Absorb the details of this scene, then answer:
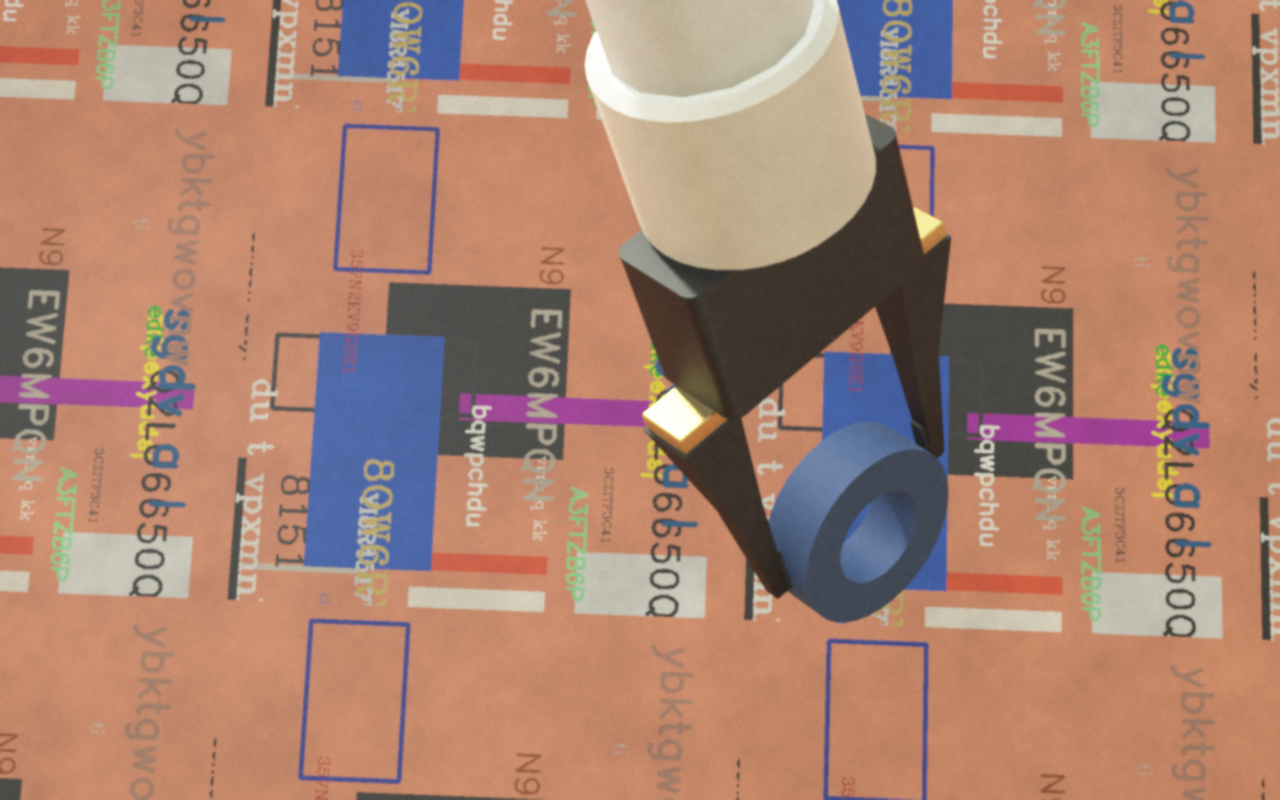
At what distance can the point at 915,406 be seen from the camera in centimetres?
65.0

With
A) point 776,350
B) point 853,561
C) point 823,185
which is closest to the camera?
point 823,185

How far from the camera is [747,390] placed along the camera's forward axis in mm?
570

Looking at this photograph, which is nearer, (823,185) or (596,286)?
(823,185)

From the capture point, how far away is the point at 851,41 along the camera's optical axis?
1.601 metres

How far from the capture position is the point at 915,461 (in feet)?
2.121

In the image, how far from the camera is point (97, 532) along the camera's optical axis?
5.013ft

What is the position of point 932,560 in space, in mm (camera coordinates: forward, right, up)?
(1526, 208, -114)

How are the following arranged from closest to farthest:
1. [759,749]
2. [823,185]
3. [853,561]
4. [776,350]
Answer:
[823,185] < [776,350] < [853,561] < [759,749]

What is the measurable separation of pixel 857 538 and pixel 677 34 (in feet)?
0.749

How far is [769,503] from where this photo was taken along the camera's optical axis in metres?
1.533

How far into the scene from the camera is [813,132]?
518 mm

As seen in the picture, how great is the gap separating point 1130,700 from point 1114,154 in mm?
400

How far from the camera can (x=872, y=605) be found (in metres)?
0.666

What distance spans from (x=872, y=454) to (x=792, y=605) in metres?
0.893

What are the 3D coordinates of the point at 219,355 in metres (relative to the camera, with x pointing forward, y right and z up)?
(1.553, -0.305, 0.032)

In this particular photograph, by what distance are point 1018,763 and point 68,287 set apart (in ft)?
2.502

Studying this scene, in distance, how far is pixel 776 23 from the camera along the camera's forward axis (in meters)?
0.502

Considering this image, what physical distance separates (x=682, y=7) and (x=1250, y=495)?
1.141 meters

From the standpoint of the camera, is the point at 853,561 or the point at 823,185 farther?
the point at 853,561

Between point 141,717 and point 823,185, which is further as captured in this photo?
point 141,717

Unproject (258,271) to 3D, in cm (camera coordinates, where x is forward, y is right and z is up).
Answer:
(156.5, -27.9, 9.4)

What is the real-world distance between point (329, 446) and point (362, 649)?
0.485 ft
